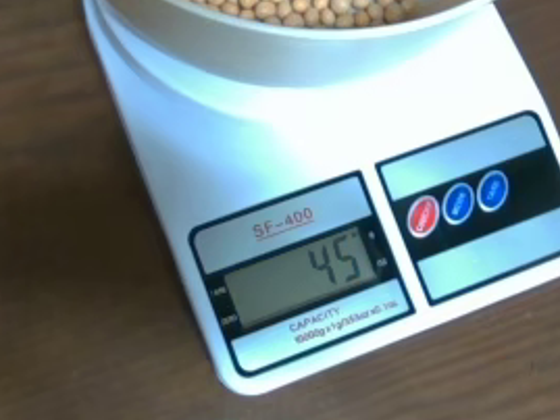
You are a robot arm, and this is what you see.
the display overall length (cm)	5.1
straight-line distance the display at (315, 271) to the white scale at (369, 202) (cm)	3.2
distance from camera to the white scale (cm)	24.4
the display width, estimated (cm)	2.0
